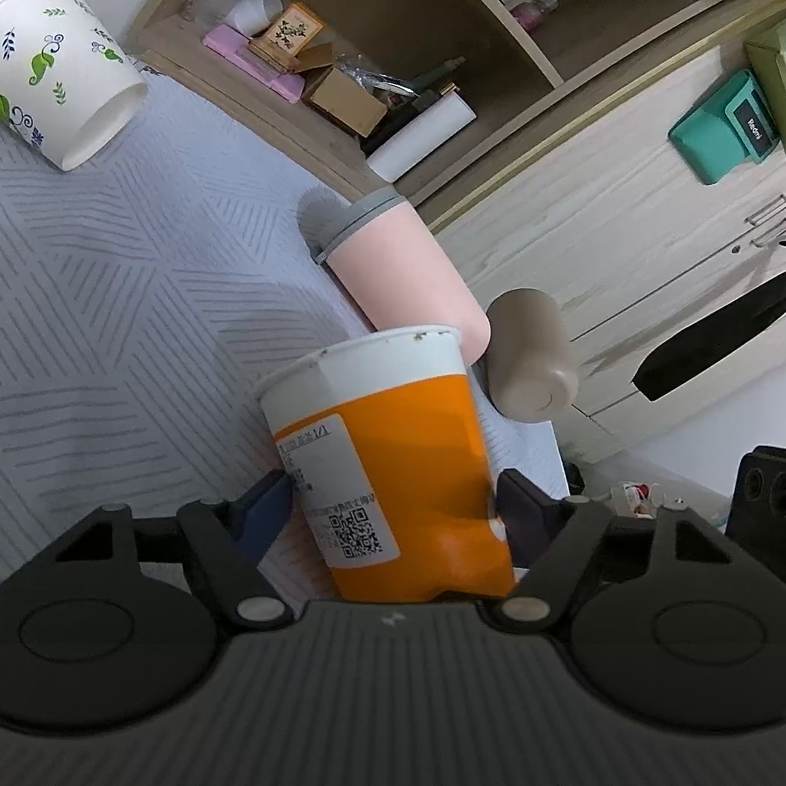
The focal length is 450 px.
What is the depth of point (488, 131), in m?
0.560
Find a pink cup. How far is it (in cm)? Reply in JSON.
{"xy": [379, 250], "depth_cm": 24.1}
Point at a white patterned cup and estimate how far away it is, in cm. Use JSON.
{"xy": [80, 104], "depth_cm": 11.5}
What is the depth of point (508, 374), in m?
0.339
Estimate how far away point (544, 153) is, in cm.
51.3
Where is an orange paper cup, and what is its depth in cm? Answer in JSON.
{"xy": [372, 421], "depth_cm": 13.3}
